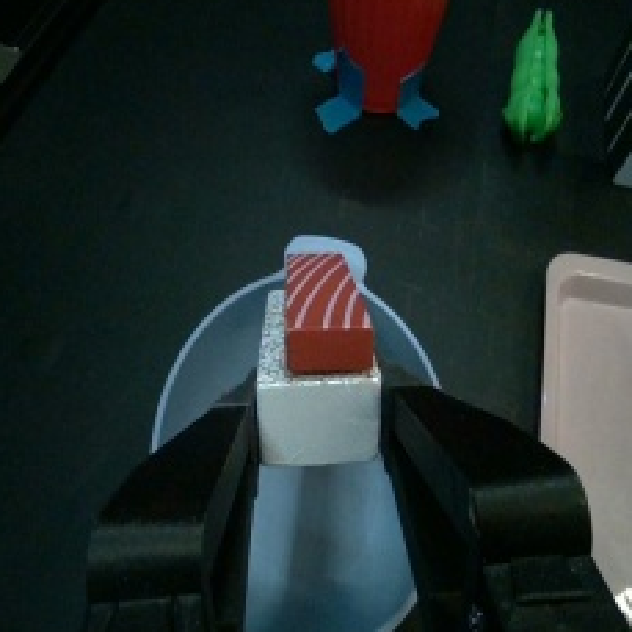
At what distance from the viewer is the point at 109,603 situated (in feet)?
0.224

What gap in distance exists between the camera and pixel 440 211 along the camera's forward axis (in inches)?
12.03

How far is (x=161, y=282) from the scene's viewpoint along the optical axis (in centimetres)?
28.5

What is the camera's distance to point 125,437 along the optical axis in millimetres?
245

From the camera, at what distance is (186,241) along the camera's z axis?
29.9cm

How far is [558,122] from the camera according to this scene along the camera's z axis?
1.022ft

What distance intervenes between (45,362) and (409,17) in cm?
28.5

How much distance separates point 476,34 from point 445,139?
4.26 inches

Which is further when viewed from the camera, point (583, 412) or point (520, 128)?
point (520, 128)

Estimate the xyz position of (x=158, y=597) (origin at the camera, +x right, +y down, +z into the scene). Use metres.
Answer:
(-0.025, 0.034, 0.069)

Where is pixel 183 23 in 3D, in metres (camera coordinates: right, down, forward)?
(-0.123, -0.205, 0.397)

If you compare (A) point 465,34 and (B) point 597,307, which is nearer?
(B) point 597,307

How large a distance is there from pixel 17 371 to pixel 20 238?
0.083 meters

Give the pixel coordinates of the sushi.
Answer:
[321, 349]

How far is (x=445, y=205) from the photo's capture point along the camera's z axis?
1.008 ft

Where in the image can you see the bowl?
(216, 376)

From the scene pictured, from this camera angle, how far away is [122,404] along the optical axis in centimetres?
25.3

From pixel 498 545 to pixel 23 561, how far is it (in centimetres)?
24.4

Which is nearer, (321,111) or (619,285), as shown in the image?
(619,285)
